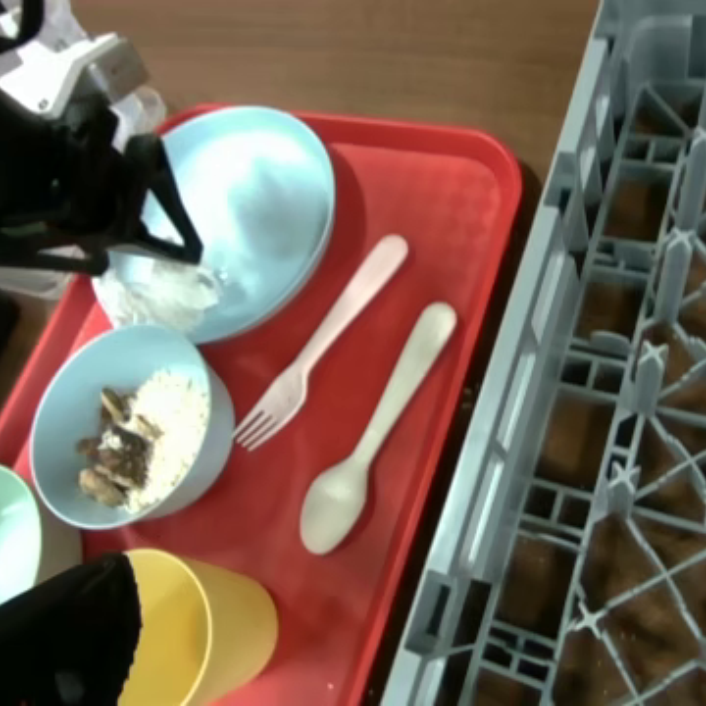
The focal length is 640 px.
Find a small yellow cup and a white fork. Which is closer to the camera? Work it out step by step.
Small yellow cup: at (179, 587), depth: about 30.3 cm
White fork: at (279, 404), depth: about 37.8 cm
Comparison: 30.3 < 37.8
Answer: small yellow cup
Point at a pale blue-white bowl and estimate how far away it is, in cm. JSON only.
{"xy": [144, 350], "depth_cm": 38.6}
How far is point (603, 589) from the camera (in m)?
0.30
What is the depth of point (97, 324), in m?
0.45
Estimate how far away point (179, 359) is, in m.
0.39
